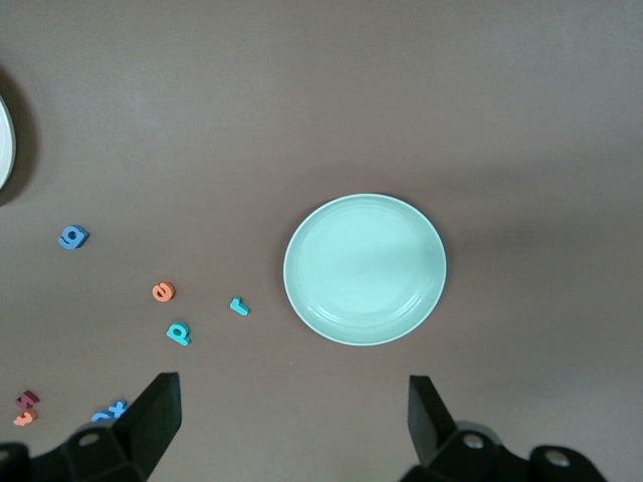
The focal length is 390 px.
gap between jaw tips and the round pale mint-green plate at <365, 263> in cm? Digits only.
33.9
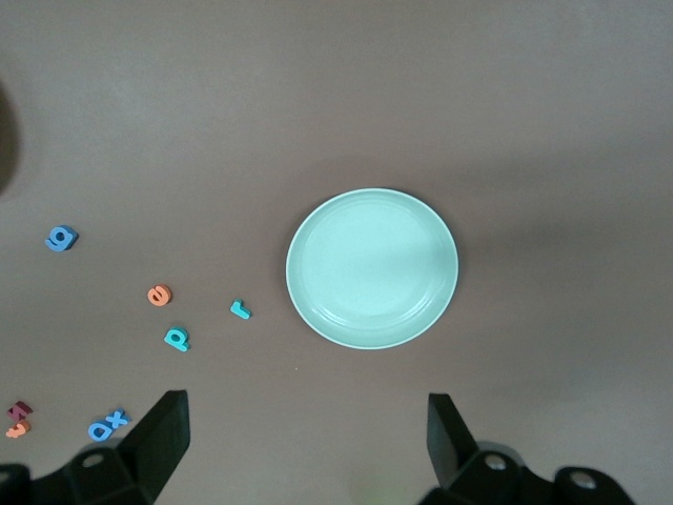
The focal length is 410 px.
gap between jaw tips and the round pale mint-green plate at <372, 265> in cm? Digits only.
33.4
